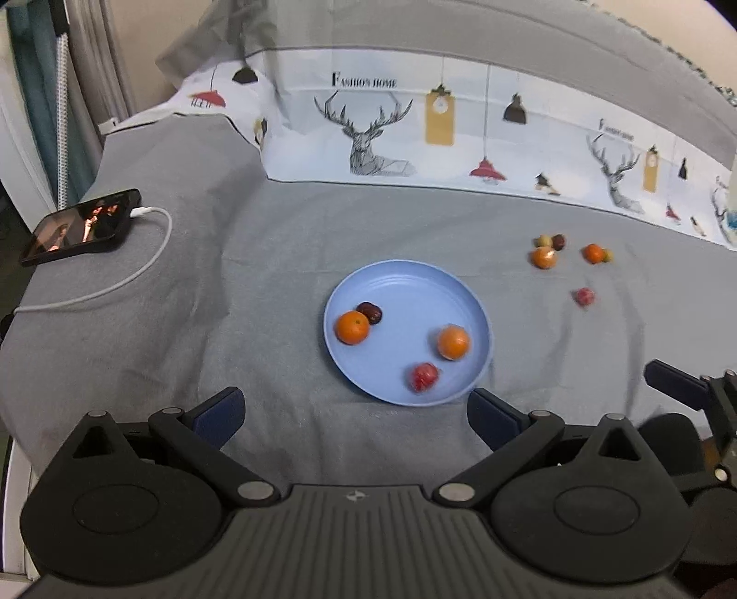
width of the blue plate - 8 inches
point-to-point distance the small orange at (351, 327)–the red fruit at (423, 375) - 4 inches
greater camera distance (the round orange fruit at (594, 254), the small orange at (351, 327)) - the round orange fruit
